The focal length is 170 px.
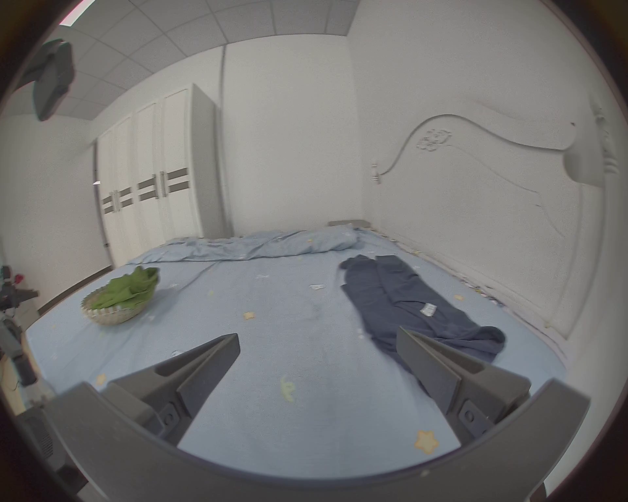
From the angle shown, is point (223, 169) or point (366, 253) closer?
point (366, 253)

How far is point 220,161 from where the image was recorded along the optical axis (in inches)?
63.94

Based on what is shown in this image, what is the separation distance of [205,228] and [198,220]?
10.7 cm

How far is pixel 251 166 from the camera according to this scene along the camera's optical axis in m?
1.684

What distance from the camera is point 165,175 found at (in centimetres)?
117.8

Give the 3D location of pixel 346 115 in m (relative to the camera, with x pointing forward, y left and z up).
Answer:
(1.556, -0.376, 1.512)

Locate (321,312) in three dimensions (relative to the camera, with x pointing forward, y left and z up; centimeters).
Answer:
(42.9, -2.2, -15.9)

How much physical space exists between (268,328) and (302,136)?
1892 millimetres

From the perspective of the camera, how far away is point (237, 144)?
5.241 ft

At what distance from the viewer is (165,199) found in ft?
4.084

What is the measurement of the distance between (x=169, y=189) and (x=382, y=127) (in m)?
1.898

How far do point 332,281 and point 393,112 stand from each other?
44.82 inches

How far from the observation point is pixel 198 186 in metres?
1.294

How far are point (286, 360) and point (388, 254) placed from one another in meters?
0.690

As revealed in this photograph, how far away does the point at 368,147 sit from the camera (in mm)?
1422

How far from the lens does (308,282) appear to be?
0.592 m

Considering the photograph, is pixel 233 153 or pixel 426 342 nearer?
pixel 426 342

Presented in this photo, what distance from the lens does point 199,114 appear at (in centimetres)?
113.7

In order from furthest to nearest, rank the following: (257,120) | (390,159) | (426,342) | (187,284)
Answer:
(257,120) → (390,159) → (187,284) → (426,342)

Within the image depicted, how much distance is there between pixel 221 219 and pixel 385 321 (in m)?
1.895

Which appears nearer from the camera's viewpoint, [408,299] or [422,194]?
[408,299]

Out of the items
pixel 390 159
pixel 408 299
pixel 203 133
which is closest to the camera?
pixel 408 299

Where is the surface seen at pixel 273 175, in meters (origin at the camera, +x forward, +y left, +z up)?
(1.729, 0.430, 0.825)
